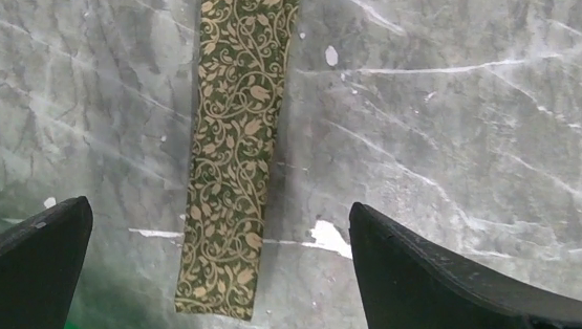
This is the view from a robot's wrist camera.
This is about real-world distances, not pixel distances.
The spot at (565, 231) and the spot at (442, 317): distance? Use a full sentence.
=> The 3D distance between the spot at (565, 231) and the spot at (442, 317) comes to 16.4 centimetres.
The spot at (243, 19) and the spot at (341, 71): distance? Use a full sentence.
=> The 3D distance between the spot at (243, 19) and the spot at (341, 71) comes to 4.9 centimetres.
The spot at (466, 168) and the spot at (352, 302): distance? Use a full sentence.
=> The 3D distance between the spot at (466, 168) and the spot at (352, 302) comes to 7.9 centimetres.
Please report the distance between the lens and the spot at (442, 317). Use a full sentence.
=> The spot at (442, 317) has a depth from the camera of 8.7 centimetres.
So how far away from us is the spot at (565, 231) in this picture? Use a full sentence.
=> Along the camera's viewing axis, the spot at (565, 231) is 21.9 centimetres out.
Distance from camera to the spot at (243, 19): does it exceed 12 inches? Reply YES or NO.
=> NO
